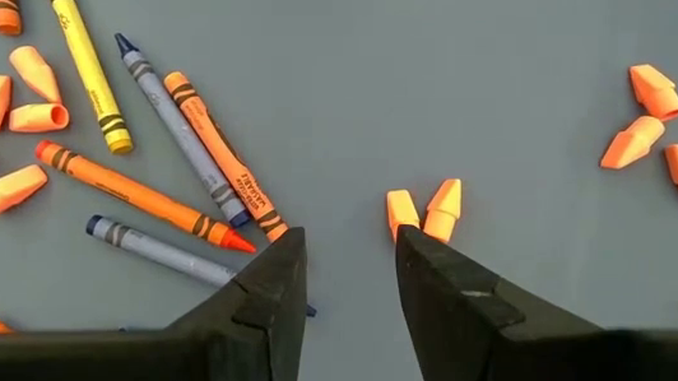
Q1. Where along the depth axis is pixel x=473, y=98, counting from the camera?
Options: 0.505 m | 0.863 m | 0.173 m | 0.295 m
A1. 0.173 m

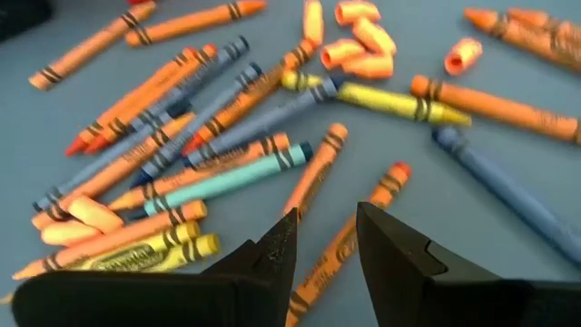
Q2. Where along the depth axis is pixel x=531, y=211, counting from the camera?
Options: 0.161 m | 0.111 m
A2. 0.111 m

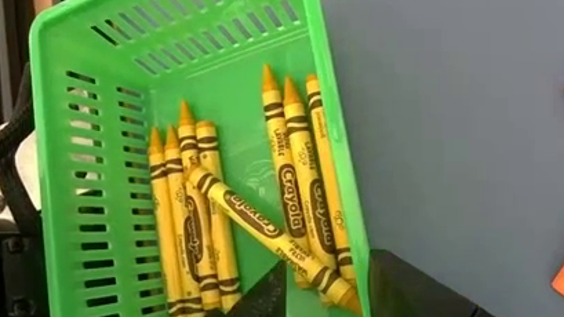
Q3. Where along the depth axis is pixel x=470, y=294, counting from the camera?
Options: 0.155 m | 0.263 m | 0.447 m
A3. 0.155 m

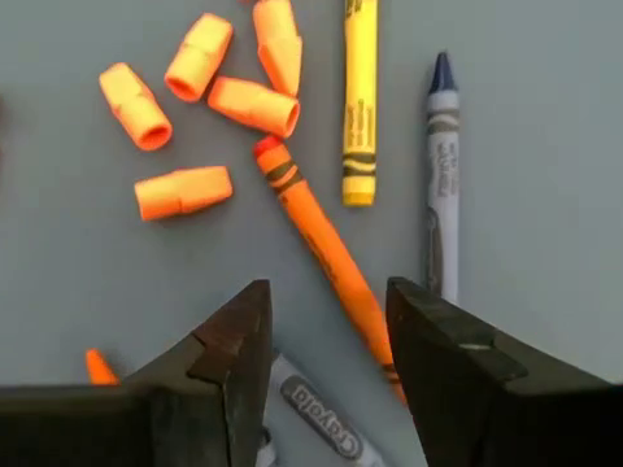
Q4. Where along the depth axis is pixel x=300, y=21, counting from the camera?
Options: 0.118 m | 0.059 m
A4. 0.118 m

